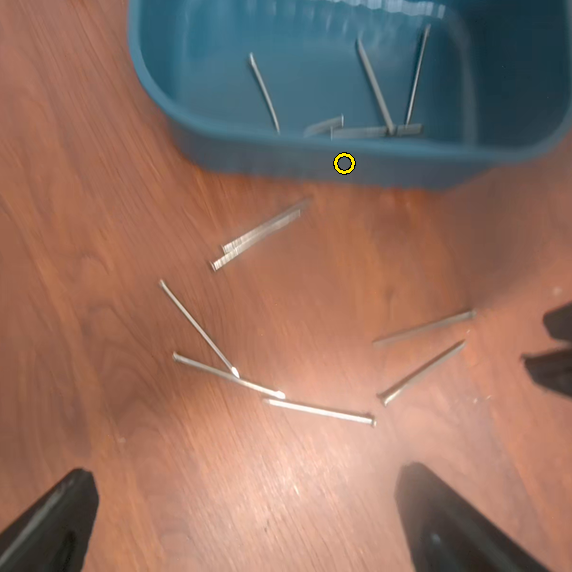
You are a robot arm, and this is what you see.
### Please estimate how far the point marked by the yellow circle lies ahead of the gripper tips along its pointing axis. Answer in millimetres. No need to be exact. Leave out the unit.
138

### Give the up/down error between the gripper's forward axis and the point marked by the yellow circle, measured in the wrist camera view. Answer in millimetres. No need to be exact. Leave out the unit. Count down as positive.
-66

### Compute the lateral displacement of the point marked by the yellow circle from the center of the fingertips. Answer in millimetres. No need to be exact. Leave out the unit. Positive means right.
55

